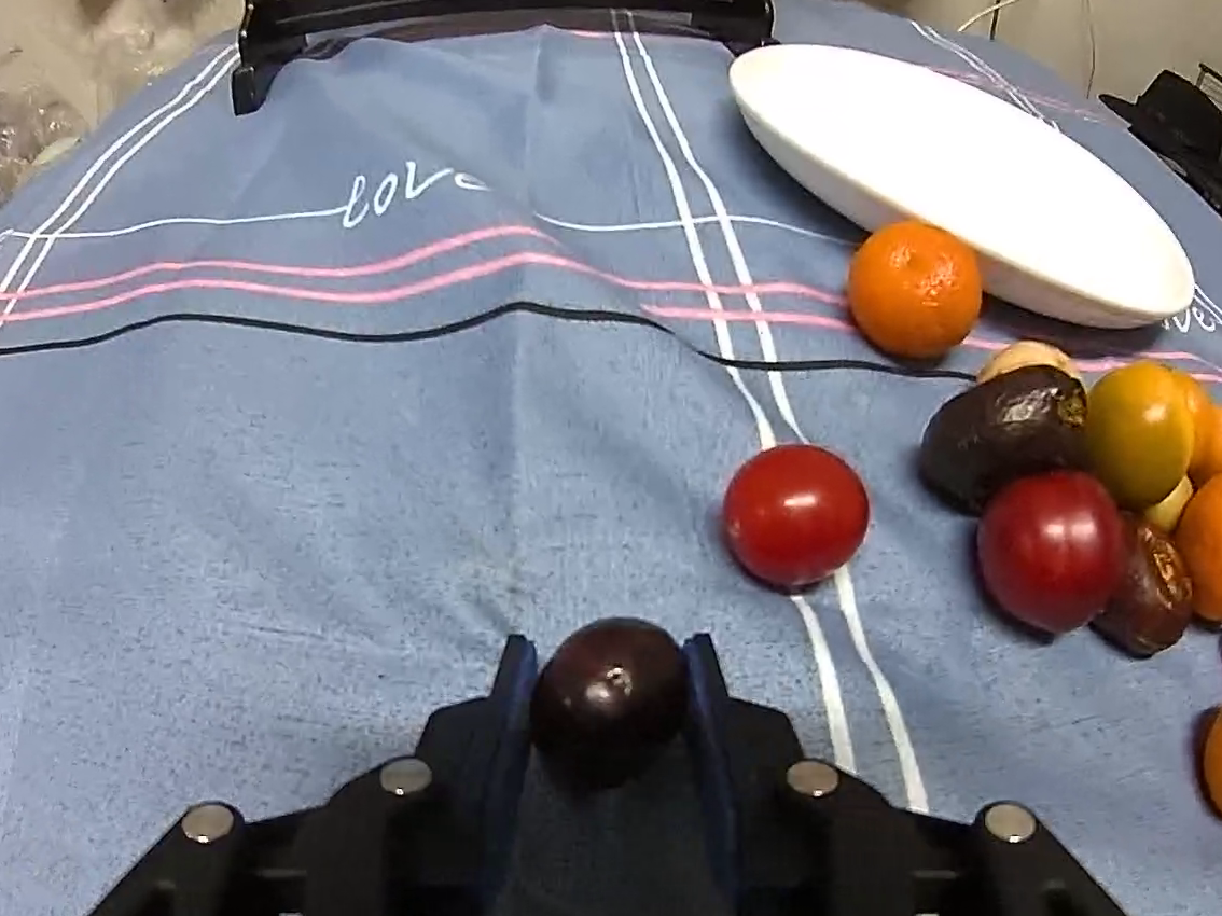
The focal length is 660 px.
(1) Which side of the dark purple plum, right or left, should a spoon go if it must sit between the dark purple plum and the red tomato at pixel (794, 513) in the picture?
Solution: Right.
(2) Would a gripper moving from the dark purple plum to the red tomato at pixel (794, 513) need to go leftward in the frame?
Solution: No.
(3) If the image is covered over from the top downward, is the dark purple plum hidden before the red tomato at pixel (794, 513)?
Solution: No.
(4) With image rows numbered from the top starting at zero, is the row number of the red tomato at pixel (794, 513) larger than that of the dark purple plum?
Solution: No.
